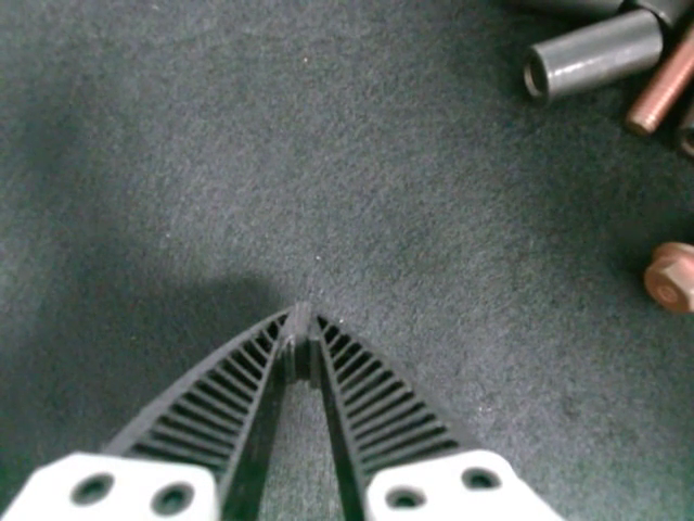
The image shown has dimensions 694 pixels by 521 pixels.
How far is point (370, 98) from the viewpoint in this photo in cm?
15.9

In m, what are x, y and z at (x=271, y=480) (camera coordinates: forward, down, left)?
(0.143, 0.064, 0.022)

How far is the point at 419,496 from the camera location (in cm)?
7.4

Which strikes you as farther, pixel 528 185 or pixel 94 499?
pixel 528 185

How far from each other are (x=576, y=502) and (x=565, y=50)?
4.91 inches

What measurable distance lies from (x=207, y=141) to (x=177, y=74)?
27 millimetres

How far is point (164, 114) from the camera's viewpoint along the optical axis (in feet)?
0.54

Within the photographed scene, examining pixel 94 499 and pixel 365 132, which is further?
pixel 365 132

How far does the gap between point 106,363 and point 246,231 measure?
5.9 centimetres

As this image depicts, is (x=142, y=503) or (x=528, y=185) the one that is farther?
(x=528, y=185)

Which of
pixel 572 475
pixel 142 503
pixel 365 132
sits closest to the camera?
pixel 142 503

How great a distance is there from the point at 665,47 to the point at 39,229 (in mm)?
202

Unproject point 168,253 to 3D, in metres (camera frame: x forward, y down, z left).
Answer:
(0.157, -0.002, 0.057)

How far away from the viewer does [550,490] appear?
0.441 feet

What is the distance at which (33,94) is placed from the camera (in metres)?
0.17

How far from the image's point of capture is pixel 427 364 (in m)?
0.14

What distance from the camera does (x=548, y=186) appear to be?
14.8cm

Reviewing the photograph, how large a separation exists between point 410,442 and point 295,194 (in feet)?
0.30

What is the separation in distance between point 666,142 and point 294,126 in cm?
11.4

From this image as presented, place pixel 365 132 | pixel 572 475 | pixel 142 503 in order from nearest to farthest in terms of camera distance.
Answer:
pixel 142 503 → pixel 572 475 → pixel 365 132

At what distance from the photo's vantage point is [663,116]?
0.14m

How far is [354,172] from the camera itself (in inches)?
6.10

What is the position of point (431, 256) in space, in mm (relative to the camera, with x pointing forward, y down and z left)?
(148, -1, -25)
